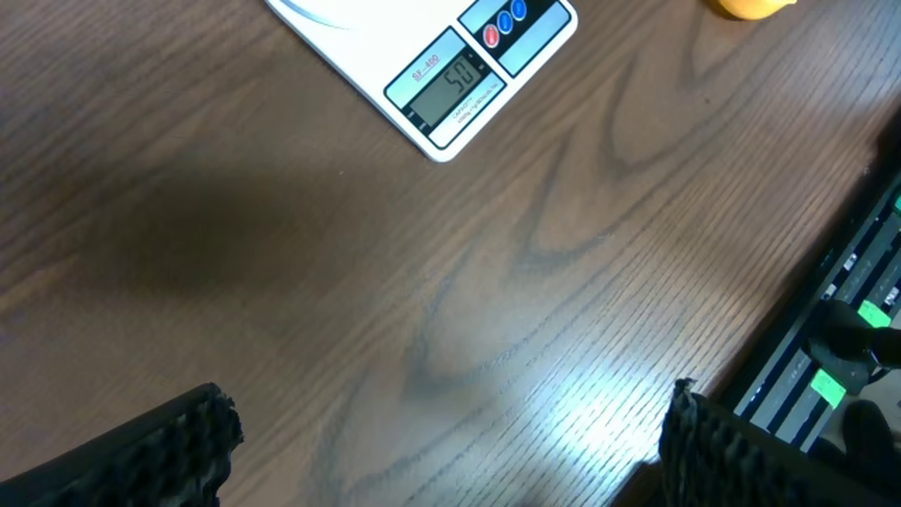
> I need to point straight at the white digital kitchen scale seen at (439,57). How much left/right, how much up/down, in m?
Left: 0.009 metres, then up: 0.056 metres
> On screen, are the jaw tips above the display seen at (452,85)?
No
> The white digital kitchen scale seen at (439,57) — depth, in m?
0.305 metres
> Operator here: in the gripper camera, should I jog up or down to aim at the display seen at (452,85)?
Up
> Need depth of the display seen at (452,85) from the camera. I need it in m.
0.306 metres
